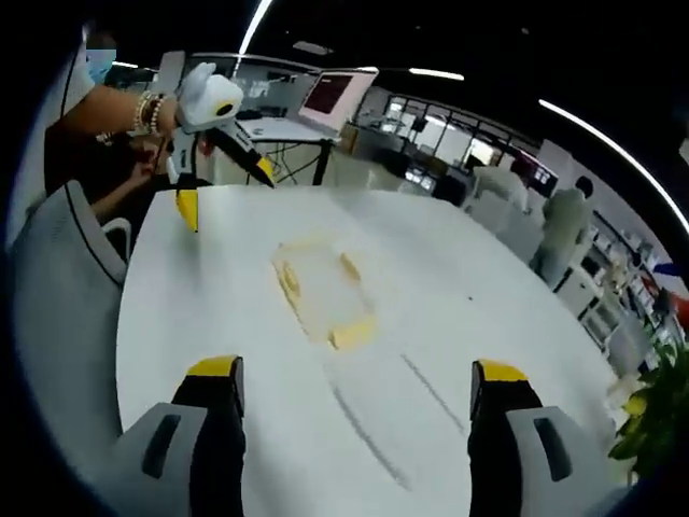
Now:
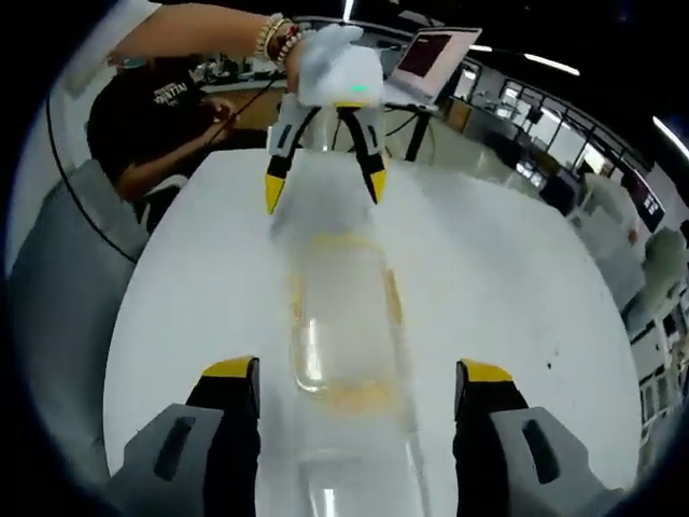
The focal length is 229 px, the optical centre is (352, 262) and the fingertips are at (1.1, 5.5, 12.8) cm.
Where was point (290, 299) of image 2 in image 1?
[279, 278]
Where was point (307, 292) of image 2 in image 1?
[295, 270]
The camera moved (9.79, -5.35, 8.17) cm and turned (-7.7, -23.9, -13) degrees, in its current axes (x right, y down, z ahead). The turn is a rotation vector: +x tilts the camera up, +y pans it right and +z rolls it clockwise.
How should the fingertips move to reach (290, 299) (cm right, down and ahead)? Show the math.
In image 1: (279, 278)
Lens distortion: small
Without the rotation = (279, 278) rotated by (7.7, 23.9, 13) degrees = (378, 241)
Shift in x = 378 − 290 = 88 px
Pixels from centre = 378 − 352 = 26 px
Depth = (focal length × move right − pixels from centre × move ahead) ÷ shift = (229 × 9.79 − 26 × 8.17) ÷ 88 = (2241.91 − 212.42) ÷ 88 = 2029.49 ÷ 88 = 23.1 cm
Right of the camera ≈ -6.6 cm
Down from the camera ≈ 4.0 cm
Offset = (right, down, depth) − fingertips = (-6.6, 4.0, 23.1) − (1.1, 5.5, 12.8) = (-7.7, -1.5, 10.3) cm
Between the fingers? no
